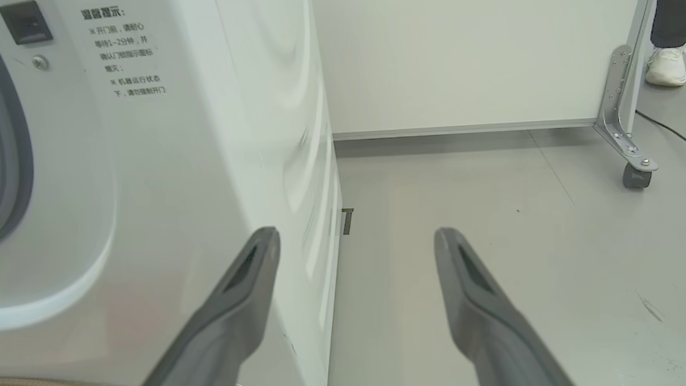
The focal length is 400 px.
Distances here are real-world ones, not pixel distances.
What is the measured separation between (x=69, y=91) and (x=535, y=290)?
0.62 meters

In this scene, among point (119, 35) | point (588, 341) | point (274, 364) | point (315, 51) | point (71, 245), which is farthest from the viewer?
point (315, 51)

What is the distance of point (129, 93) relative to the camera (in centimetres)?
22.2

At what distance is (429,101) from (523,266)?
42.2 cm

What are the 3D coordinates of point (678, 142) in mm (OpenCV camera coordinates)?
(774, -118, 904)

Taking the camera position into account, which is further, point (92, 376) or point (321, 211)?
point (321, 211)

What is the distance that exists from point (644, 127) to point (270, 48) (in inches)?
39.99

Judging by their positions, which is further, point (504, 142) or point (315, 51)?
point (504, 142)

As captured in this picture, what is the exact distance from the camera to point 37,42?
0.23 metres

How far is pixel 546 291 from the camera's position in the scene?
0.60 m

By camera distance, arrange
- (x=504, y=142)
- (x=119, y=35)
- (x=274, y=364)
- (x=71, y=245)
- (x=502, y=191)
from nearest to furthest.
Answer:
(x=119, y=35), (x=71, y=245), (x=274, y=364), (x=502, y=191), (x=504, y=142)

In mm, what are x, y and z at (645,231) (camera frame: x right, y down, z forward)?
(529, 66, 676)

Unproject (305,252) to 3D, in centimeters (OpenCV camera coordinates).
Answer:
(-4.3, 6.6, 43.6)

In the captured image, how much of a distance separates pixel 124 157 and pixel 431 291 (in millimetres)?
502

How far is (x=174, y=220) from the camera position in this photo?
0.27 m

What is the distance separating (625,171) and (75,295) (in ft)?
3.05

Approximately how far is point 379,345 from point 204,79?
17.74 inches

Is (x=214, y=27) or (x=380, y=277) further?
(x=380, y=277)

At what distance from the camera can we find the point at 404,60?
0.85 meters

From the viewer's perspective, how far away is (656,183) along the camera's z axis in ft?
2.58

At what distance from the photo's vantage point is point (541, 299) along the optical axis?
582 millimetres

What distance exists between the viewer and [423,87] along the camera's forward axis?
0.88m

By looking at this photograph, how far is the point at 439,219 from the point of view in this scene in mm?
771
